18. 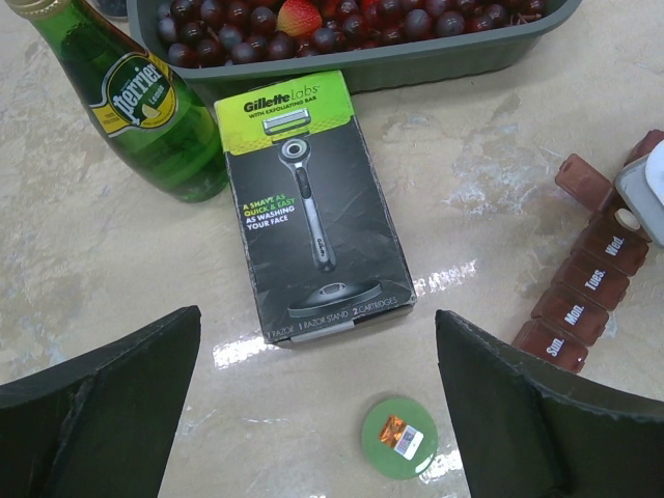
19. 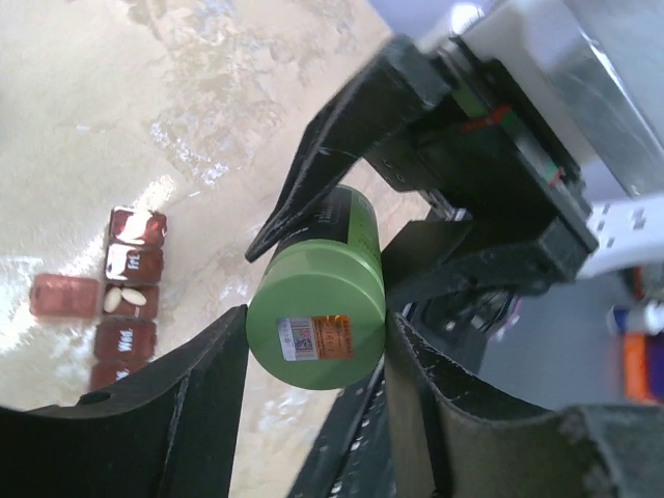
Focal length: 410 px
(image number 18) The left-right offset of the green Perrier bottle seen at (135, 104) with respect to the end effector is 10 centimetres left.
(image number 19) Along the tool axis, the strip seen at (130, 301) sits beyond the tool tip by 10 centimetres.
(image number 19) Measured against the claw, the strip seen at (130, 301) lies left.
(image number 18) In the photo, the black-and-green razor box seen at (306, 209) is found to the left of the gripper.
